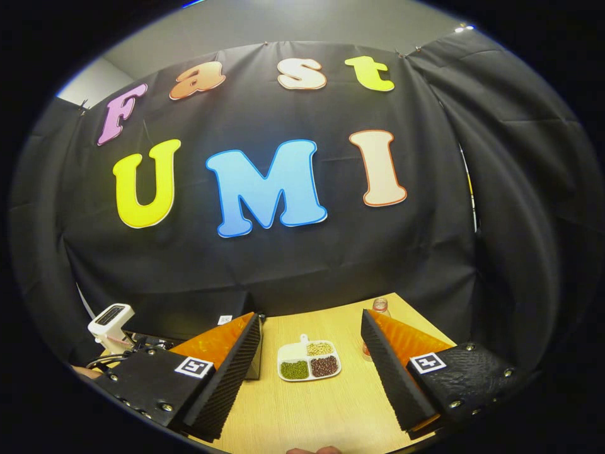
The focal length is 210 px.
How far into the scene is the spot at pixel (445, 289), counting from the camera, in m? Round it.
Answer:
The camera is 0.64 m from the spot at pixel (445, 289).
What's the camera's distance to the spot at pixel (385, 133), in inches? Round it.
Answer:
The camera is 23 in from the spot at pixel (385, 133).
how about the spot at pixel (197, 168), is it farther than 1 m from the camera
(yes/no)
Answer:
no
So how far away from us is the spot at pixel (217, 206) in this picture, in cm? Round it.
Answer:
About 57 cm.
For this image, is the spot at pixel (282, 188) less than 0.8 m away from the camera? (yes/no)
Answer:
yes
